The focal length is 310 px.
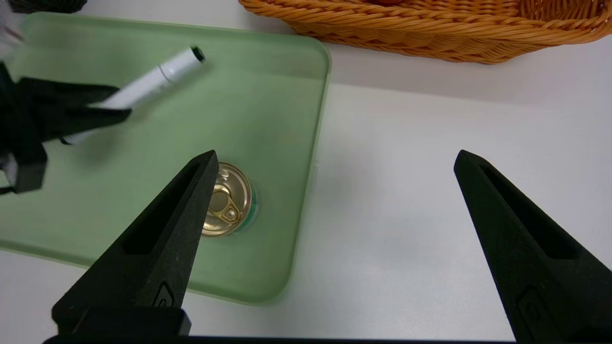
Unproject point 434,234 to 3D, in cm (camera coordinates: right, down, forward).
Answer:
(11.3, 5.5, 27.8)

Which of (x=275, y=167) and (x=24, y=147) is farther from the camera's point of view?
(x=275, y=167)

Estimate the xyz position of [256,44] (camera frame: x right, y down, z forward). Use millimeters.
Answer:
(-58, -143, 341)

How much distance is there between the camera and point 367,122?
0.309 metres

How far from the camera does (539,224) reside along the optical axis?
0.269 ft

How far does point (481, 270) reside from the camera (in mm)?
267

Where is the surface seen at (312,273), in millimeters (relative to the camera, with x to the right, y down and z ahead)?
(4, 89, 280)

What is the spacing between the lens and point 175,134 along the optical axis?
32.4cm

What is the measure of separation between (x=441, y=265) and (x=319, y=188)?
0.128 meters

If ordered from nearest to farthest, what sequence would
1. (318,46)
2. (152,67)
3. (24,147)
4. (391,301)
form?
(24,147) → (391,301) → (318,46) → (152,67)

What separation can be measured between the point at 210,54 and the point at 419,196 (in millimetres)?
268

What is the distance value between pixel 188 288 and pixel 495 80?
1.172 feet

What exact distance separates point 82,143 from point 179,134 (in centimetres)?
11.0

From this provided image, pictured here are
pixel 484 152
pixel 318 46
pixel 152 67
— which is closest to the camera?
pixel 484 152

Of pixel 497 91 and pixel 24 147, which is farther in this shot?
pixel 497 91

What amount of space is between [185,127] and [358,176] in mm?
186

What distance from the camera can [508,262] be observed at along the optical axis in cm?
8.3

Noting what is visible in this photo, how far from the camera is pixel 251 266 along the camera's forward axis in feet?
0.936

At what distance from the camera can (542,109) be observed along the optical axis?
11.63 inches

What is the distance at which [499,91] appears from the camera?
30.4 cm

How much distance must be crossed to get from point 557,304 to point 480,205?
0.126 ft

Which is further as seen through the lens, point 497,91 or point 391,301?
point 497,91

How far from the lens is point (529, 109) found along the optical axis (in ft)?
0.972
